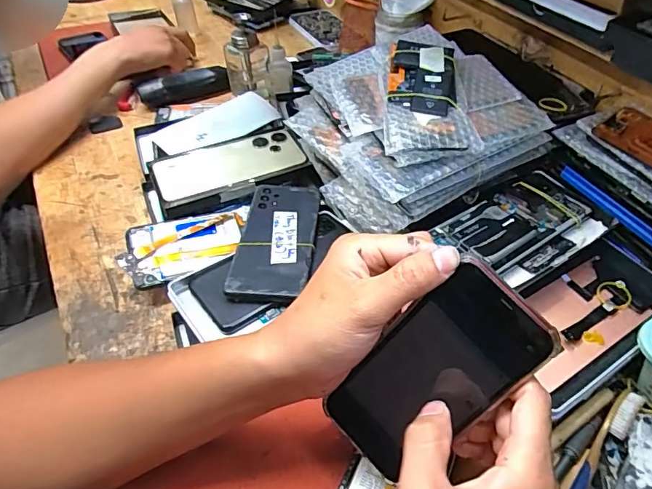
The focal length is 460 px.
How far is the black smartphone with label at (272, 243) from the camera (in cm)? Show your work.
Edge pixels: (274, 185), (274, 302)
Real size parallel to the image plane ≈ 11.9 cm
Apparent size = 302 - 185 = 117 px
Depth = focal length × real size / apparent size = 460 × 11.9 / 117 = 46.8 cm
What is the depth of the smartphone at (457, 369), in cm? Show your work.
Edge pixels: (355, 447), (520, 295)
Real size parallel to the image plane ≈ 13.8 cm
Apparent size = √((520 - 355)² + (447 - 295)²) = 224 px
Depth = focal length × real size / apparent size = 460 × 13.8 / 224 = 28.3 cm
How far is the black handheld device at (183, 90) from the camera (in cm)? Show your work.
Edge pixels: (138, 96), (228, 79)
Real size parallel to the image plane ≈ 14.1 cm
Apparent size = √((228 - 138)² + (96 - 79)²) = 92 px
Depth = focal length × real size / apparent size = 460 × 14.1 / 92 = 70.5 cm
